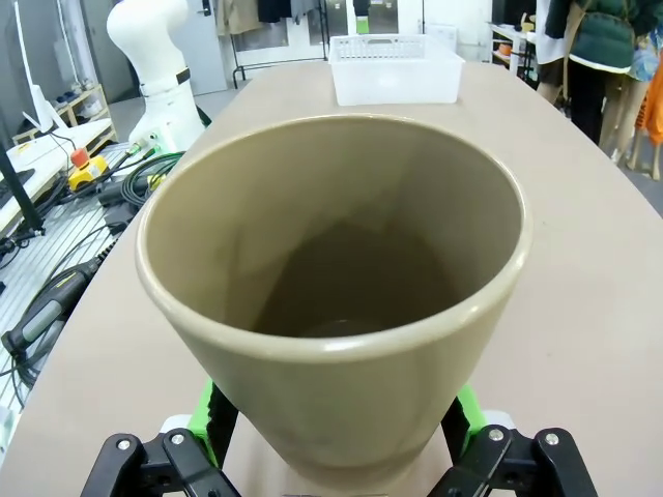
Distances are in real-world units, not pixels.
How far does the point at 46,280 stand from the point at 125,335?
0.446 metres

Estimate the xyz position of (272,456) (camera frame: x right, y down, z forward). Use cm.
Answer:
(-3.3, 10.6, 18.5)

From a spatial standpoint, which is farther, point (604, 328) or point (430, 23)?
point (430, 23)

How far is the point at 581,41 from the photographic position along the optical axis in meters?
1.174

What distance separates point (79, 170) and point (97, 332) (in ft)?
2.115

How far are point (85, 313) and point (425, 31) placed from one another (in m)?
3.883

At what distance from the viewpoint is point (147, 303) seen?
0.906 ft

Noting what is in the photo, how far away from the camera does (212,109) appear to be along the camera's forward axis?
119.88 inches

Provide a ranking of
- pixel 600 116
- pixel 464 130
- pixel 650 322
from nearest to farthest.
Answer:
pixel 650 322 → pixel 464 130 → pixel 600 116

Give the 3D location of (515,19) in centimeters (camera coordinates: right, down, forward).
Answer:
(178.6, -238.3, 285.1)

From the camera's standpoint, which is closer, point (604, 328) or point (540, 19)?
point (604, 328)

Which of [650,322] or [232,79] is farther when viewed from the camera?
[232,79]

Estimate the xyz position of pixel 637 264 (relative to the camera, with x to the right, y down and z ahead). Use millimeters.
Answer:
(275, 3, 262)

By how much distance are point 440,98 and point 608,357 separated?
0.462 meters

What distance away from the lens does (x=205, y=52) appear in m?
3.193

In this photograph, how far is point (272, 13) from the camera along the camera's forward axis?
2.990m

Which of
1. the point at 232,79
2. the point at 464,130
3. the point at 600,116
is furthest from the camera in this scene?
the point at 232,79

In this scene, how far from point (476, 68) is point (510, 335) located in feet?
2.377

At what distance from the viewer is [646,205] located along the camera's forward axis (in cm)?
32.4

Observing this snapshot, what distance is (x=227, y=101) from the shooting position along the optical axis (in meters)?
3.133

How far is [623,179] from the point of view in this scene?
14.48 inches

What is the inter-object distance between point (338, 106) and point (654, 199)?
230.8 cm

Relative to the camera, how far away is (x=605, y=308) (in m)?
0.234
